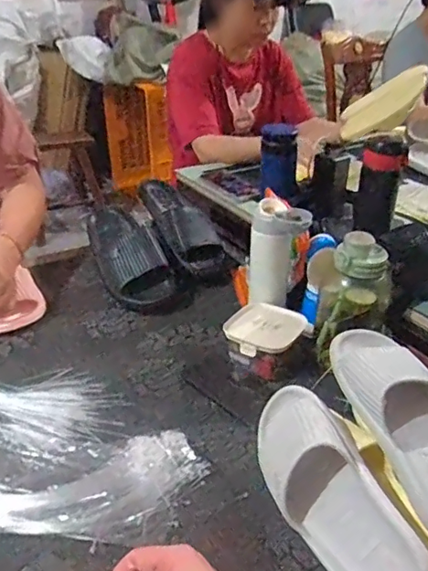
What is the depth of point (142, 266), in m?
0.915
